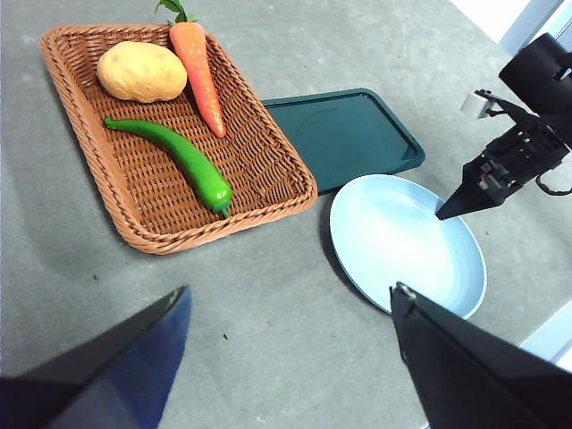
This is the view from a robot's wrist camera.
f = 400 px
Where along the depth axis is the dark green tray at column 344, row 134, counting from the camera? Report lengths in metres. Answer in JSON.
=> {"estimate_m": 0.57}
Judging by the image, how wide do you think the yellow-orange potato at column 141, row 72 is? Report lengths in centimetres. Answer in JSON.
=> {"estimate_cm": 6}
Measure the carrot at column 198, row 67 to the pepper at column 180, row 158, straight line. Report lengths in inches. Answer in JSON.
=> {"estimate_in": 5}
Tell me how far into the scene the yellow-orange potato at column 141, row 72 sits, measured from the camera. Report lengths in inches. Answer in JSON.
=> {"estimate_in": 17}
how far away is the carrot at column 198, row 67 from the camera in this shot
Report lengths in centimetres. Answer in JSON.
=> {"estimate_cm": 46}
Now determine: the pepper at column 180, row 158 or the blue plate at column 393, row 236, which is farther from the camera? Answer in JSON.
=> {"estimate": "blue plate"}
